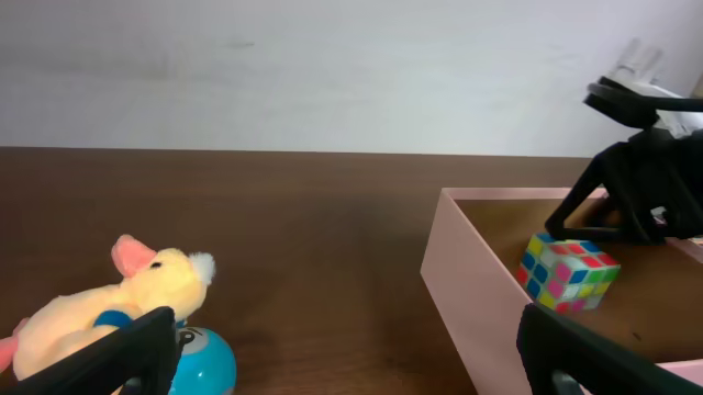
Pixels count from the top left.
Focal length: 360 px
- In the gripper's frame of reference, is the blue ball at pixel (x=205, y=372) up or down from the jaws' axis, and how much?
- About 4.4 in down.
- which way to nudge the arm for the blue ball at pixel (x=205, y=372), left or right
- It's left for the blue ball at pixel (x=205, y=372).
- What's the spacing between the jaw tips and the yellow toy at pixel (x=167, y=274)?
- I estimate 7.5 in.
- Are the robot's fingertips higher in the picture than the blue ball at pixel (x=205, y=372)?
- Yes.
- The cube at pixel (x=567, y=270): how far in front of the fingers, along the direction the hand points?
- 7.6 in from the fingertips.
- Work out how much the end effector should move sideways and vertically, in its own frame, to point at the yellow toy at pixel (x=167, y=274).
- Go 4.9 in left and 3.1 in down.
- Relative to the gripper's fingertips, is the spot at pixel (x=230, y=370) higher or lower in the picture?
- The spot at pixel (x=230, y=370) is lower in the picture.
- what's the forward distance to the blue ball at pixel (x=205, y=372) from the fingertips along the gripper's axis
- 2.8 in or so.
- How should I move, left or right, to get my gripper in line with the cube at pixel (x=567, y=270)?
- I'm going with right.
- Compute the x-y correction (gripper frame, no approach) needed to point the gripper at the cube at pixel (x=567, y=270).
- Move 7.8 in right and 5.1 in down.
